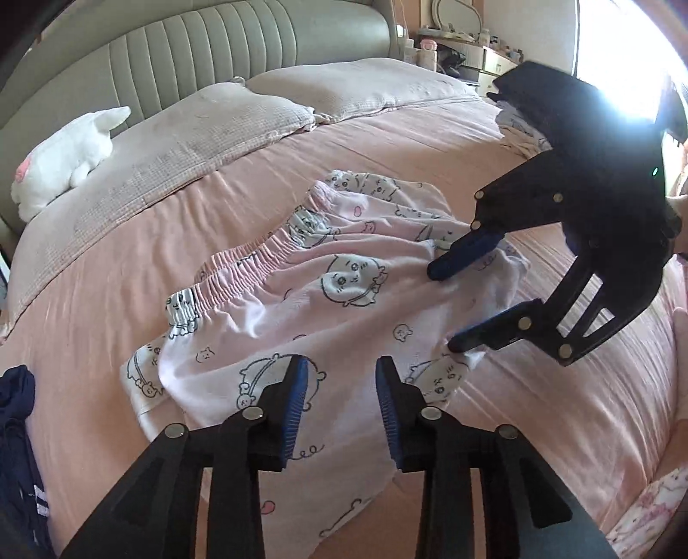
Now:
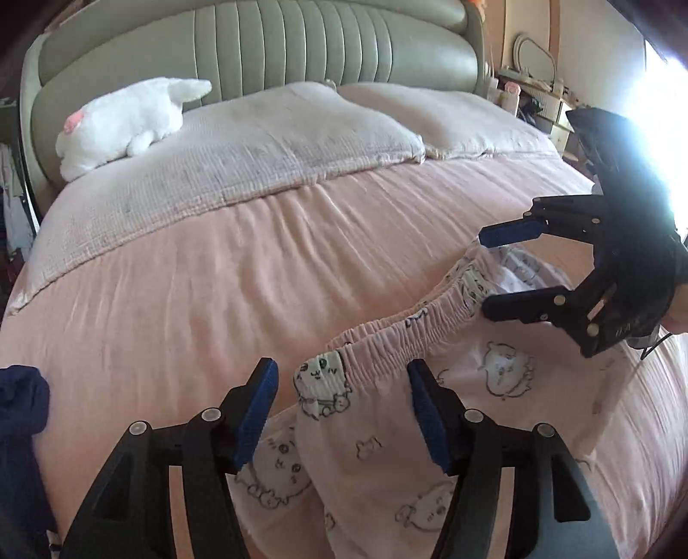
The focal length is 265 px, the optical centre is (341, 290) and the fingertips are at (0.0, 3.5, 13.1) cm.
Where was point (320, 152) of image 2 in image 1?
[216, 145]
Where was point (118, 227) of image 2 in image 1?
[70, 246]
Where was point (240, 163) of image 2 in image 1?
[153, 171]
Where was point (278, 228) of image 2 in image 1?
[182, 213]
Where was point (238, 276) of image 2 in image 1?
[152, 253]
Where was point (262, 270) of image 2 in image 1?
[168, 244]
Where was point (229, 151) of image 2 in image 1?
[145, 163]
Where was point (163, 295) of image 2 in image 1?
[104, 282]
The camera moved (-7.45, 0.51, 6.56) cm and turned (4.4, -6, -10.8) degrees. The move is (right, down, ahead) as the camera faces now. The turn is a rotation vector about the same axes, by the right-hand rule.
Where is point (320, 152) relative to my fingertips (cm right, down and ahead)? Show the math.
In image 1: (216, 145)
Lens distortion: too large to triangulate
Depth by eye ≈ 27.9 cm
Right of the camera ≈ -2.4 cm
Down from the camera ≈ -16.0 cm
From the fingertips = (right, down, depth) - fingertips = (-2.4, -16.0, 27.9) - (0.0, 3.5, 13.1) = (-2.4, -19.5, 14.8) cm
Is that point where the fingertips would close? no
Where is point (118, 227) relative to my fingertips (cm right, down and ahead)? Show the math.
In image 1: (70, 246)
Lens distortion: too large to triangulate
Depth by eye ≈ 20.1 cm
Right of the camera ≈ -23.8 cm
Down from the camera ≈ -6.7 cm
From the fingertips = (right, down, depth) - fingertips = (-23.8, -6.7, 20.1) - (0.0, 3.5, 13.1) = (-23.8, -10.2, 7.0) cm
Is that point where the fingertips would close? no
